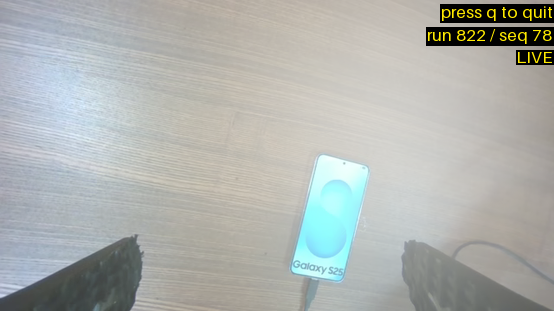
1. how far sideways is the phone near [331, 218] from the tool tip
right: 2.5 inches
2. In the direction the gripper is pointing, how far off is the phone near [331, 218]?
7.7 inches
